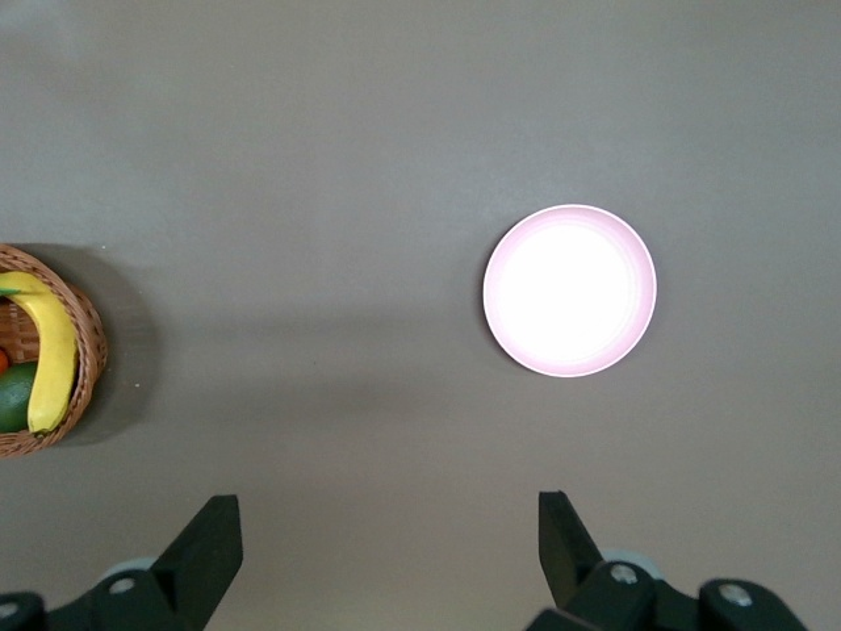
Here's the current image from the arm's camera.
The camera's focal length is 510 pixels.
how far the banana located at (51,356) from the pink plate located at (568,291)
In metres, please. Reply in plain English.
As the crow flies, the banana located at (51,356) to the pink plate located at (568,291) is 0.577 m.
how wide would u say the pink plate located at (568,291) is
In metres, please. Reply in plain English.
The true width of the pink plate located at (568,291) is 0.199 m.
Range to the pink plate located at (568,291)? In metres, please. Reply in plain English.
Relative to the camera, the pink plate located at (568,291) sits at a depth of 0.592 m.
